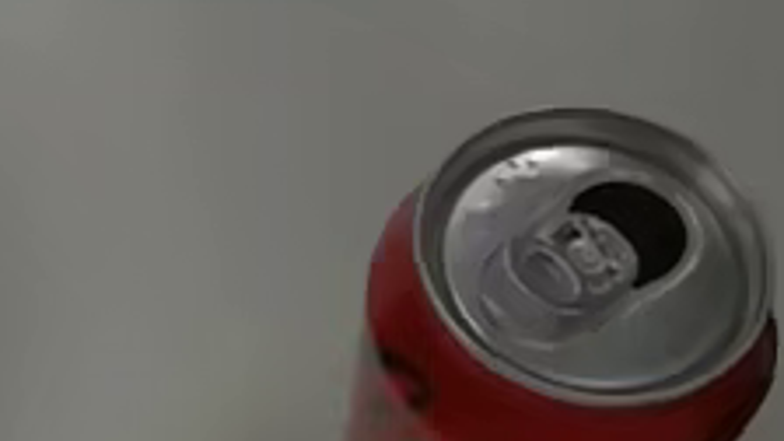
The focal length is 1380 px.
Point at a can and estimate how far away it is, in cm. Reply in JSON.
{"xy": [554, 355], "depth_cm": 20.6}
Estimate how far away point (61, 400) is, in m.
0.335
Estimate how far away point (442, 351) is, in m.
0.209
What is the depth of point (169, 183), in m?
0.371
